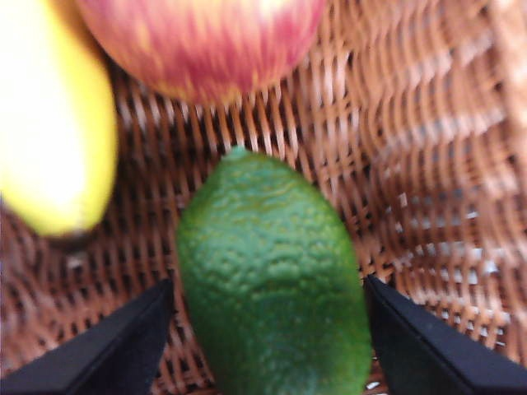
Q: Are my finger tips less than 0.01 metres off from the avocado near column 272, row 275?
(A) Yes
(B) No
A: (B)
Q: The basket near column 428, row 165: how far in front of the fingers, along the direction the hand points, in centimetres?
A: 1.8 centimetres.
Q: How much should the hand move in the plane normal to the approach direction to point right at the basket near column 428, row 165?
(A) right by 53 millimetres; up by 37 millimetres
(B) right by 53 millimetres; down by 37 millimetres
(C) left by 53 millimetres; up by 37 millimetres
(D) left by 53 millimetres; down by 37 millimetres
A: (A)
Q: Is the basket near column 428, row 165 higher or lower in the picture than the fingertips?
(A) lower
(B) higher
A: (B)
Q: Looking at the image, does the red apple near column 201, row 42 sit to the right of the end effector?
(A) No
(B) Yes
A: (A)
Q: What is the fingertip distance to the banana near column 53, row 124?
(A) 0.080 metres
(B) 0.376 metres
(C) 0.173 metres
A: (A)
